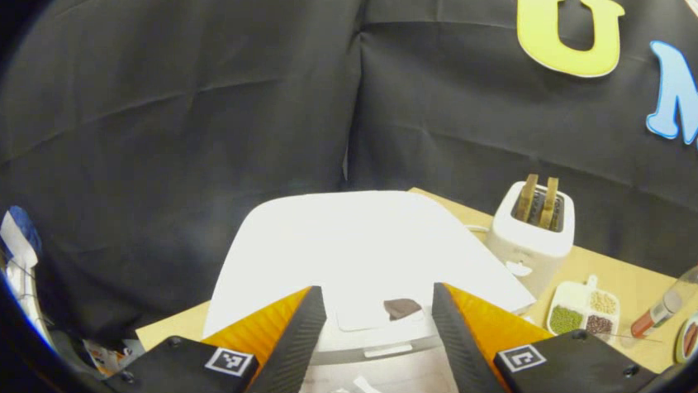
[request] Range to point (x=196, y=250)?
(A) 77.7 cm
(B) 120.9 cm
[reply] A
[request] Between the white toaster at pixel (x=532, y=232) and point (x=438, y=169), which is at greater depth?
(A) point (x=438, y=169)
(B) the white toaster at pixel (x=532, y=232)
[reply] A
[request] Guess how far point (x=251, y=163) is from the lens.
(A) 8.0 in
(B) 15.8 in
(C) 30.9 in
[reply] C
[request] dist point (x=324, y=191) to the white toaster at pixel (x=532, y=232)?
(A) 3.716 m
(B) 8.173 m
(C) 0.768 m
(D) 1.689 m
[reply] C
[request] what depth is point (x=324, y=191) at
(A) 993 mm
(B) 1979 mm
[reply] A
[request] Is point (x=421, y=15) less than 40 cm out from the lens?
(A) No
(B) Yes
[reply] A
